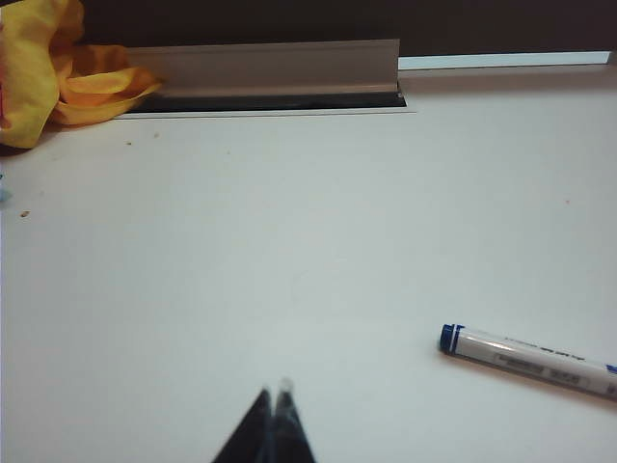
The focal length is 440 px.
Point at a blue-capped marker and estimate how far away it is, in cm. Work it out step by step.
Pixel: (553, 366)
Edge pixels: (526, 374), (534, 345)
Apparent span = √((534 - 526)² + (374 - 345)²) = 30 px
Real span ≈ 1.6 cm
Depth = focal length × real span / apparent span = 440 × 1.6 / 30 = 23.5 cm
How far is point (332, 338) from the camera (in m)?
0.258
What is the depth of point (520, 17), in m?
0.583
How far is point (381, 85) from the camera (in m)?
0.600
